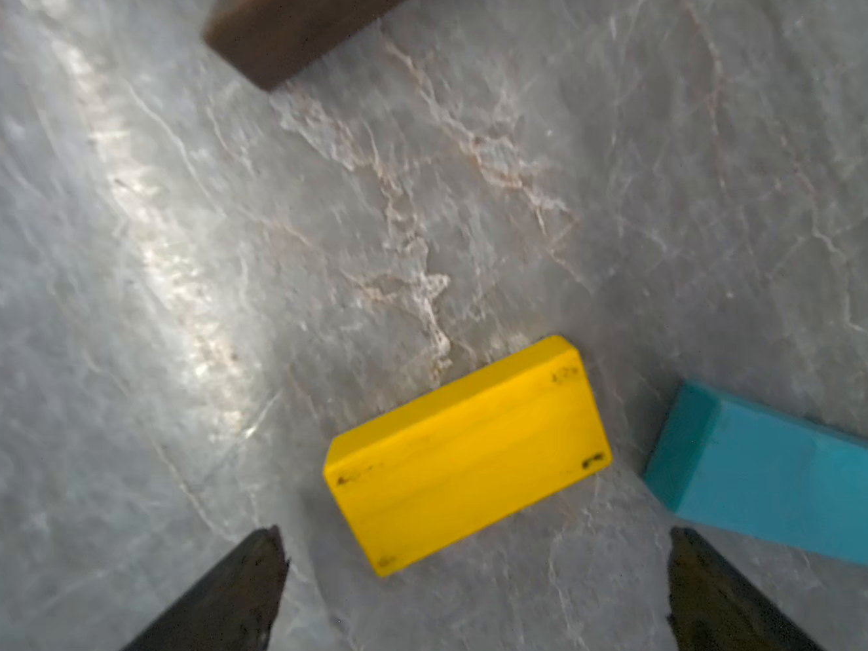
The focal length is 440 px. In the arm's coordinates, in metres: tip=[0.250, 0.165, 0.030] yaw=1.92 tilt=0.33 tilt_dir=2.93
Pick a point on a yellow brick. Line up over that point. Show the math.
Yellow brick: pixel (465, 456)
Going straight down, the gripper lands at: (463, 546)
Error right in the image: about 0.000 m
Error up in the image: about 0.020 m
Image right, in the arm's axes = (cos(yaw), sin(yaw)) = (cos(1.92), sin(1.92)) = (-0.342, 0.940)
Image up, in the arm's axes = (-sin(yaw), cos(yaw)) = (-0.940, -0.342)
Move = error right * image right + error up * image up = 0.000 * (-0.342, 0.940) + 0.020 * (-0.940, -0.342) = (-0.019, -0.007) m
New position = tip + move = (0.250, 0.165) + (-0.019, -0.007) = (0.231, 0.158) m
Length of the move = sqrt((-0.019)^2 + (-0.007)^2) = 0.02025 m
Already lined up (within 0.02 m)? 0.02025 >= 0.02, so no
